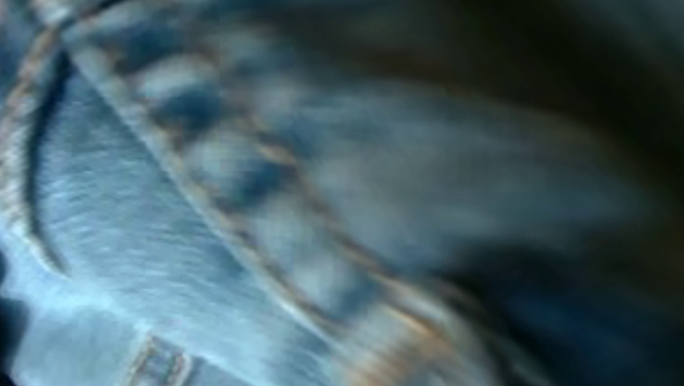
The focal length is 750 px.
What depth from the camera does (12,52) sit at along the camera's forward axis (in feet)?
0.382

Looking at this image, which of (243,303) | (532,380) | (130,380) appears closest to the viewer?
(532,380)

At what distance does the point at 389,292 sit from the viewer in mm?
89

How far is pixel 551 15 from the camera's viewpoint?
0.082 metres

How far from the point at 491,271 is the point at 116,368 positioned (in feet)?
0.312

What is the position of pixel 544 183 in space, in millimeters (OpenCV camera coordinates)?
(22, -1, 80)

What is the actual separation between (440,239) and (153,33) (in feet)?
0.156

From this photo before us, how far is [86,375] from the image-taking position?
6.20 inches

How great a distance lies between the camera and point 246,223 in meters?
0.098

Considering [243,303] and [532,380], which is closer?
[532,380]

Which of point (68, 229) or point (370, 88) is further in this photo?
point (68, 229)

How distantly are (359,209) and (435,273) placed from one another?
12 mm

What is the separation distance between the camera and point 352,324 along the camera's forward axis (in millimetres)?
91

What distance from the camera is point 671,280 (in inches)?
2.93

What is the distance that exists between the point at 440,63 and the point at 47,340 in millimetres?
111

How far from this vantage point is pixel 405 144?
0.285ft

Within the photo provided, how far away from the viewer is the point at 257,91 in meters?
0.096

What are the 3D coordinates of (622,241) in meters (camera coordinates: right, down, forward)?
(0.030, 0.005, 0.076)

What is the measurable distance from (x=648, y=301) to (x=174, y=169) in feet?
0.204

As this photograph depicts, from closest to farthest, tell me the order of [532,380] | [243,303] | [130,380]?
[532,380], [243,303], [130,380]

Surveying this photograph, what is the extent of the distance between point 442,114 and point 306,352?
0.116 feet

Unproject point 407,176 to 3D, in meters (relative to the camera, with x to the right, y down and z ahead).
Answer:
(0.008, -0.002, 0.087)

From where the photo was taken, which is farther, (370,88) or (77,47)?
(77,47)
